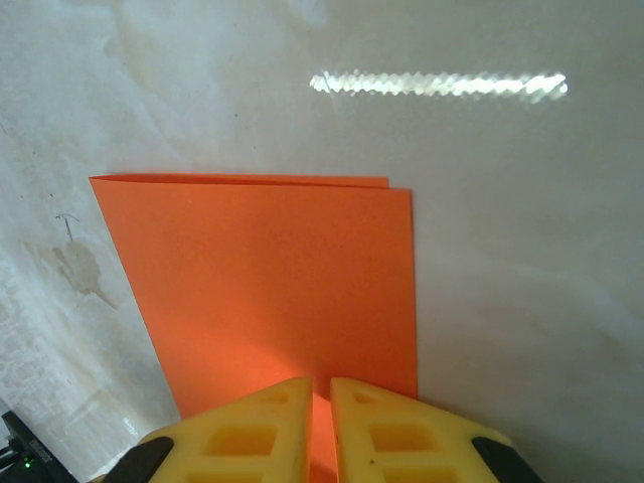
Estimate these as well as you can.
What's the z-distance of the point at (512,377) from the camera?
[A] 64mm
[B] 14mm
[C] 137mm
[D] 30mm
A
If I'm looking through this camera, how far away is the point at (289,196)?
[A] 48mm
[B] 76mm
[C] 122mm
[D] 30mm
B
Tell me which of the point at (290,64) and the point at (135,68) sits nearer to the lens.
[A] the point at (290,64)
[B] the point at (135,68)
A
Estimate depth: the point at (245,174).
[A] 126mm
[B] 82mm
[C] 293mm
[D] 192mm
B
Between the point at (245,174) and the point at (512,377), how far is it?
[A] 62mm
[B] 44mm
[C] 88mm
A
